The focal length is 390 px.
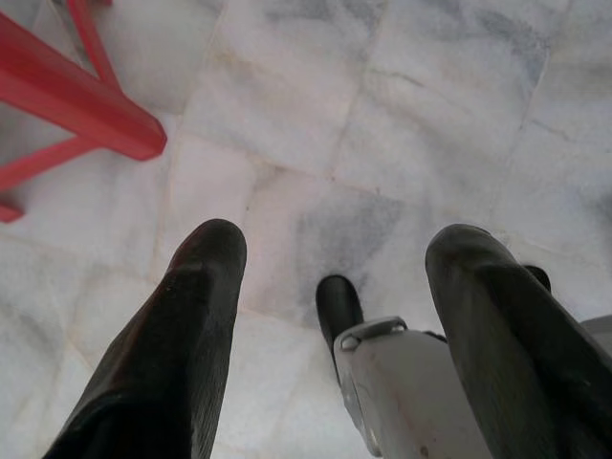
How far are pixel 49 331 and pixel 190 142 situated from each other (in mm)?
404

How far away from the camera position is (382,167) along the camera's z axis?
65.9 cm

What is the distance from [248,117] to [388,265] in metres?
0.349

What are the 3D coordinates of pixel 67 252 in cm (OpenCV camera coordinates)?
(-41.3, 3.9, 66.0)

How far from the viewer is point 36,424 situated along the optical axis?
650 millimetres

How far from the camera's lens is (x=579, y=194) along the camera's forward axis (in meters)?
0.643

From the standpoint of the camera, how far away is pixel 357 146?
66.1 cm

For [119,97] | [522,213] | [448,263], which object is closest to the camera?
[448,263]

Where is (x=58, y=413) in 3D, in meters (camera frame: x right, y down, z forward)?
(-0.420, 0.310, 0.648)

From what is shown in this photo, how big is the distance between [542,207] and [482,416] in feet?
2.212

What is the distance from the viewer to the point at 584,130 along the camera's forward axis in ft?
2.131

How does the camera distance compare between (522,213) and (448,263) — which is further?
(522,213)

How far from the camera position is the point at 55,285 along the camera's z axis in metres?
0.659

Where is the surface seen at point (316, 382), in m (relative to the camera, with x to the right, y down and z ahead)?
(0.013, 0.251, 0.637)

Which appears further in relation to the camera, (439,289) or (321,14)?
(321,14)

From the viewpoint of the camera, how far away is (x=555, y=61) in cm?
65.9

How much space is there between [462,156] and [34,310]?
0.778 metres

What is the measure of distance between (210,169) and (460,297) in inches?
24.53

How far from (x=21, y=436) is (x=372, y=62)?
873 mm

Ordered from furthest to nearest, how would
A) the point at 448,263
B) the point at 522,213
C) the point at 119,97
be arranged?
the point at 522,213 → the point at 119,97 → the point at 448,263

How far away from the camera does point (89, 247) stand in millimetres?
658

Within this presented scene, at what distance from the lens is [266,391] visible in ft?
2.104

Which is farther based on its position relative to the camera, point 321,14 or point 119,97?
point 321,14
